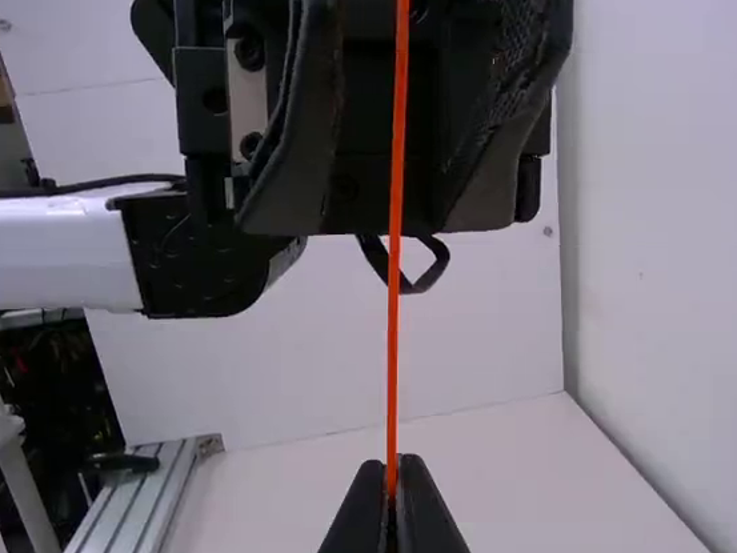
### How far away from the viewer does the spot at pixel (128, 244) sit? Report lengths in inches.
Depth: 9.1in.

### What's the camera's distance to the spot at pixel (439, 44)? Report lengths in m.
I'd say 0.112m.

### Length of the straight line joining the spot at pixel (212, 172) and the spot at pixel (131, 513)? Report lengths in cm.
About 74.0cm, straight-line.

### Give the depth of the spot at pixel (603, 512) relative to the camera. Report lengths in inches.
Somewhere near 25.6in.

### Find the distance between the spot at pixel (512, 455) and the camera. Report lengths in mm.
About 785mm.

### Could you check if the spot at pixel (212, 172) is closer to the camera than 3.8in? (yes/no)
no

